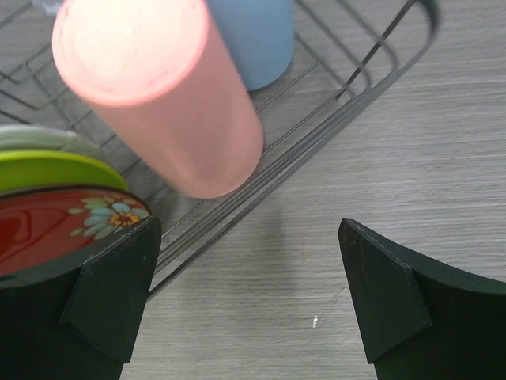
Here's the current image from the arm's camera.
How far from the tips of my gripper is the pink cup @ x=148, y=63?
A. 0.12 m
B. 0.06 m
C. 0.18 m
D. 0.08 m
D
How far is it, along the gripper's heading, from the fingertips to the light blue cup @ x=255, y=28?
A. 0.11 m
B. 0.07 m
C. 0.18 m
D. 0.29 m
A
